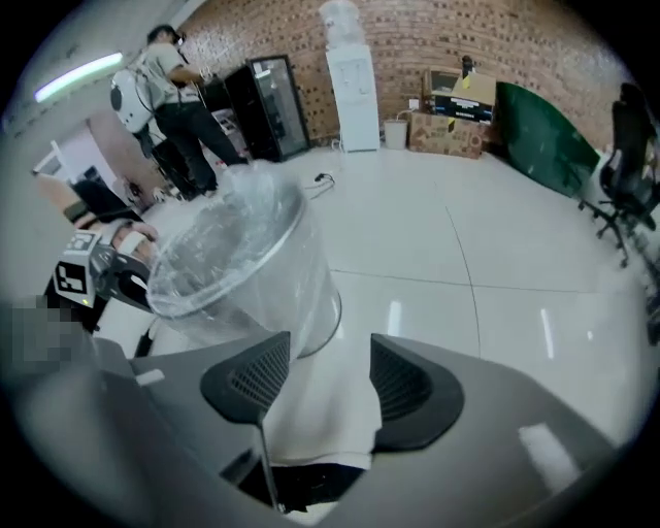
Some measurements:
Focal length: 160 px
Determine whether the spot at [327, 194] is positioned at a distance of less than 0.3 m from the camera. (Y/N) N
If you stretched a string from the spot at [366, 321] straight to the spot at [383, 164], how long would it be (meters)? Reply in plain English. It's about 0.985 m.
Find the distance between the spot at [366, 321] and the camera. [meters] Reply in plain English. It's 0.349 m away.
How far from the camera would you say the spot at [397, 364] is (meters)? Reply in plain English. Somewhere near 0.073 m.
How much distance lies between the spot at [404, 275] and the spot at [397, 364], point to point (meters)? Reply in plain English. That's roughly 0.370 m.
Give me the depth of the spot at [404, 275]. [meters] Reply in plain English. About 0.403 m.
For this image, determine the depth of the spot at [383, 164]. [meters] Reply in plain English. The spot at [383, 164] sits about 0.908 m away.
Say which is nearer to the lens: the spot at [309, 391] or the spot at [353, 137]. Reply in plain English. The closer one is the spot at [309, 391].
